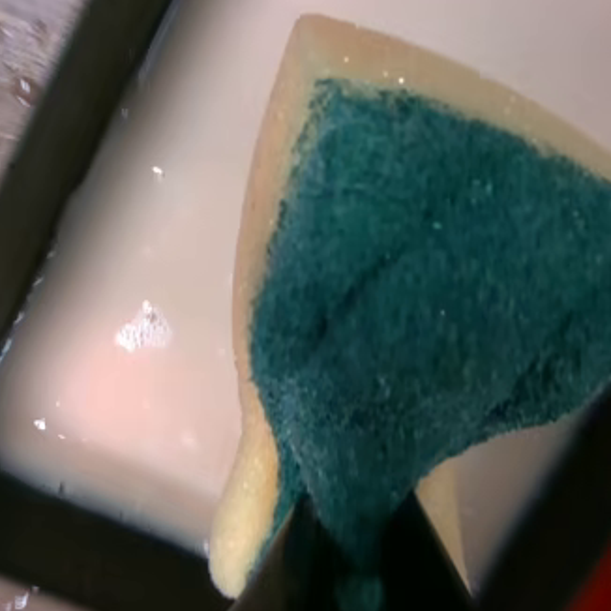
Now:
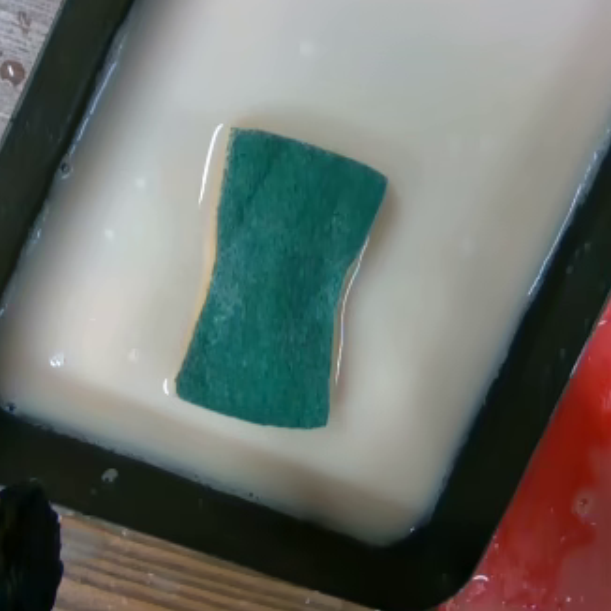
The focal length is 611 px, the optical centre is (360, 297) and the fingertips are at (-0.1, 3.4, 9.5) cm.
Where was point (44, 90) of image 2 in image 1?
[60, 106]
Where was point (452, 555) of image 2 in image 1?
out of view
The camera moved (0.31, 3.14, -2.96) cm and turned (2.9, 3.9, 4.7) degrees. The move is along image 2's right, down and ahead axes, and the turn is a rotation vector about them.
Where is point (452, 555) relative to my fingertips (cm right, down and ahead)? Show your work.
In image 1: out of view, so can't triangulate
Depth ≈ 22.1 cm
Right of the camera = (x - centre x) * depth / focal length = (452 - 360) * 22.1 / 611 = 3.3 cm
Down from the camera = (y - centre y) * depth / focal length = (555 - 297) * 22.1 / 611 = 9.3 cm
From the fingertips = (right, down, depth) - fingertips = (3.3, 9.3, 22.1) - (-0.1, 3.4, 9.5) = (3.4, 5.9, 12.6) cm
Between the fingers? no
